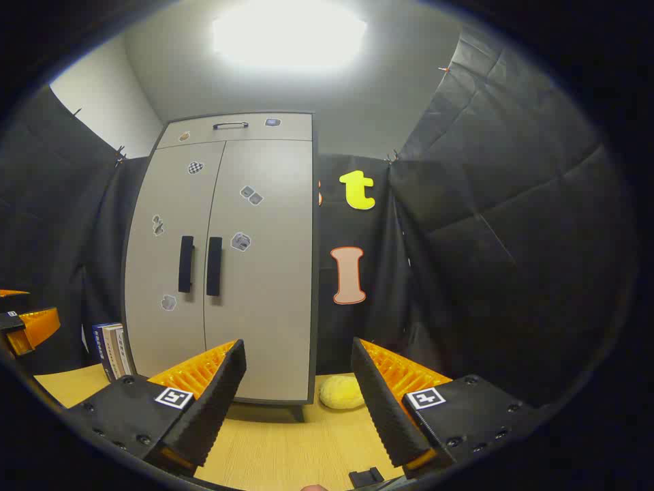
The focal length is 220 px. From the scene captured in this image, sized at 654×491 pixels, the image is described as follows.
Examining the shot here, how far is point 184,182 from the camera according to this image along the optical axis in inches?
18.45

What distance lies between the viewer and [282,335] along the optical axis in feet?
1.43

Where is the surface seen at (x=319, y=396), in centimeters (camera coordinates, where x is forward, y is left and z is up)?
(55.4, 0.4, -55.7)

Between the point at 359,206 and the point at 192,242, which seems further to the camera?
the point at 359,206

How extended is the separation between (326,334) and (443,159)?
1.10 m

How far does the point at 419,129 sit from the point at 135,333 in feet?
4.47

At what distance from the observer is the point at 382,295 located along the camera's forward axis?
108.0cm

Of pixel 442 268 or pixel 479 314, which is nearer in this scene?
pixel 479 314

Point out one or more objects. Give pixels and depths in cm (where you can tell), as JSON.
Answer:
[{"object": "wooden table", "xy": [285, 443]}, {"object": "tall grey double-door shoe cabinet", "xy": [224, 266], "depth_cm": 44.8}]

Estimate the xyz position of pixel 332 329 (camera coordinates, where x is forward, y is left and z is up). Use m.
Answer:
(1.104, -0.041, -0.516)

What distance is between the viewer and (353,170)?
4.213 feet

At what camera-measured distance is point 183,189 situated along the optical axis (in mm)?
465

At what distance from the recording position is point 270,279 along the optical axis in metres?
0.46

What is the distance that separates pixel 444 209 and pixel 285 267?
2.112ft

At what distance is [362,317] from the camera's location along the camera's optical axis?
1.12m

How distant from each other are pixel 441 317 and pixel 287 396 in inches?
26.98

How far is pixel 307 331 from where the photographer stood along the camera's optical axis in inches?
17.52
